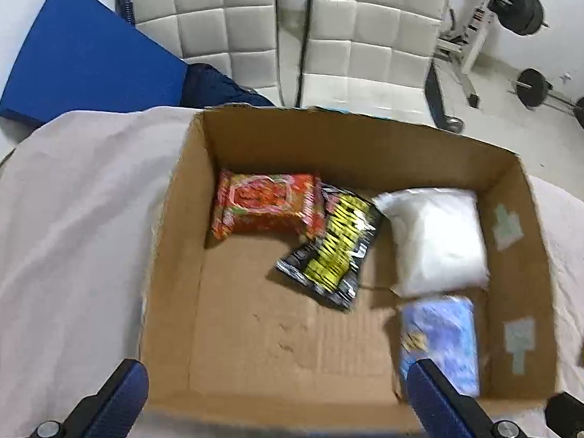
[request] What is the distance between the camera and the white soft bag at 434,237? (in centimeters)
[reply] About 26.9 cm
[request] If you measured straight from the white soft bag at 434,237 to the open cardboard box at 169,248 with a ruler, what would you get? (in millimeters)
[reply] About 230 mm
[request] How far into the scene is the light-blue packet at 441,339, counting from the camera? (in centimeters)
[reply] About 25.7 cm
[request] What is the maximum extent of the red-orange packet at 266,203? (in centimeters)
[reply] About 10.8 cm
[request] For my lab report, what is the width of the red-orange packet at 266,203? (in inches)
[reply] About 2.4 in
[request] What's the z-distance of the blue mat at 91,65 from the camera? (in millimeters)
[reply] About 433 mm
